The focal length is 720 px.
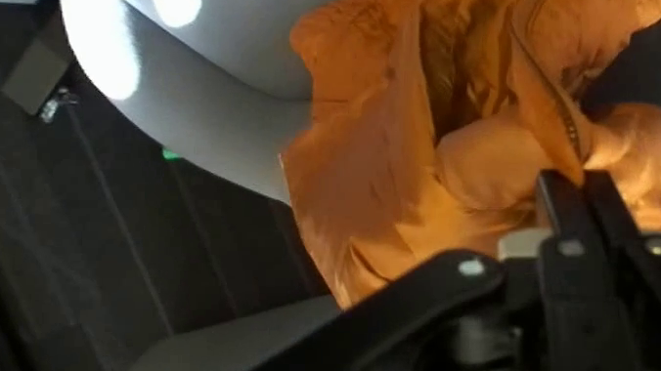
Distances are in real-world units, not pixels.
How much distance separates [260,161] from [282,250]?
1.718 ft

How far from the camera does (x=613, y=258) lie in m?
0.127

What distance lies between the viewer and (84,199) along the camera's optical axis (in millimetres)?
1562

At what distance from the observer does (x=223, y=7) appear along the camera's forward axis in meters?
1.006

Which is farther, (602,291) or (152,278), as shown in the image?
(152,278)

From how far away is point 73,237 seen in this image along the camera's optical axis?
158.6 cm

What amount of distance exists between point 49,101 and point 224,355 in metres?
0.602

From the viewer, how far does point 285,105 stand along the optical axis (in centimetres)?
103.8

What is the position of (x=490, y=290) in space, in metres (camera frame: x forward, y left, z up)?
(0.116, -0.026, -0.017)

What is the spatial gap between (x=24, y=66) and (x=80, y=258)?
15.85 inches

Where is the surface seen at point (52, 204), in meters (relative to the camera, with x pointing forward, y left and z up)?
(1.580, 0.553, -0.034)

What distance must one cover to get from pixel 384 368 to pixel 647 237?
2.30 inches

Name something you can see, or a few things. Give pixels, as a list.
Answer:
- jersey (369, 132)

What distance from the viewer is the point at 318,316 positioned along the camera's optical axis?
132.9cm

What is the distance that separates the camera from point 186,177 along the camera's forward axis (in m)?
1.505

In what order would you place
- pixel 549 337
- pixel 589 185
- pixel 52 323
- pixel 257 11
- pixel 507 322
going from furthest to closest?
pixel 52 323, pixel 257 11, pixel 589 185, pixel 507 322, pixel 549 337

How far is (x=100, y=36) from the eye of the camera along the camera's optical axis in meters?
1.026

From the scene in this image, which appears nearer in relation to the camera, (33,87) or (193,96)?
(193,96)
